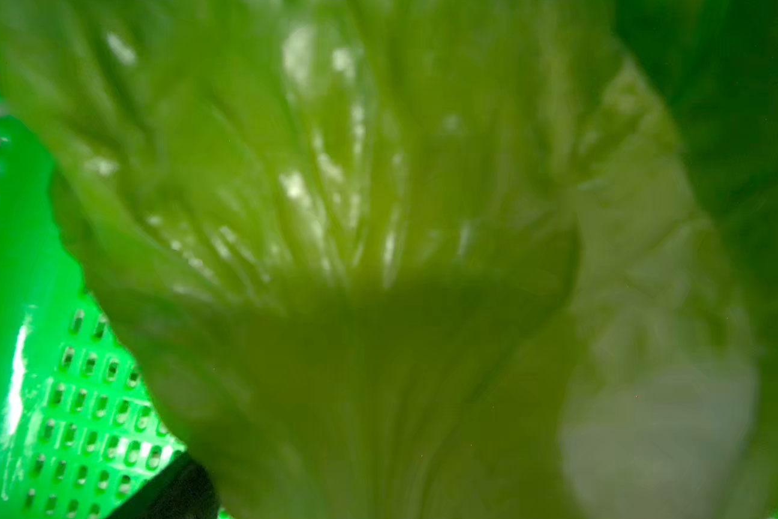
**Question:** Could you tell me how far to the left or right the green perforated basket at (16, 435) is from the fingers?
(A) 125 millimetres right (B) 125 millimetres left
**Answer:** B

